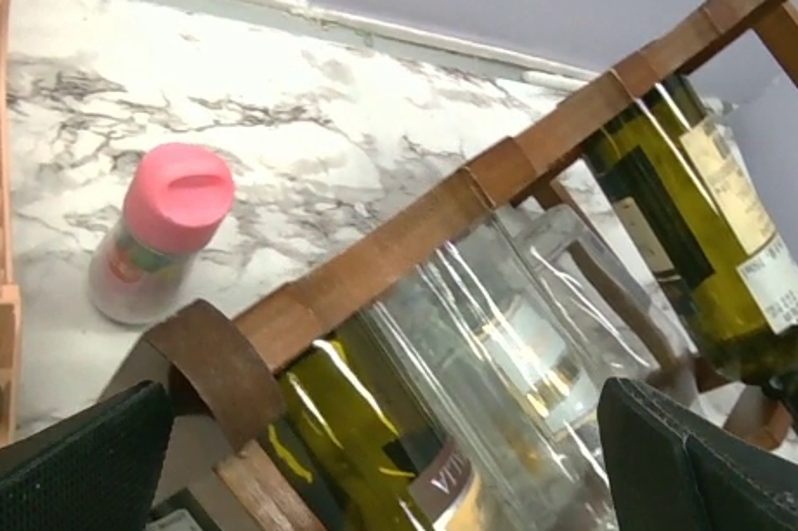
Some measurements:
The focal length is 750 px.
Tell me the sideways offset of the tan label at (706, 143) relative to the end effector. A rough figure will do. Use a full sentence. The side offset from the fingertips to the tan label at (706, 143) works out to 171 mm right.
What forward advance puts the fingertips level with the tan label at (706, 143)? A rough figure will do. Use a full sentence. Depth-wise, along the approach, the tan label at (706, 143) lies in front of the fingers by 255 mm.
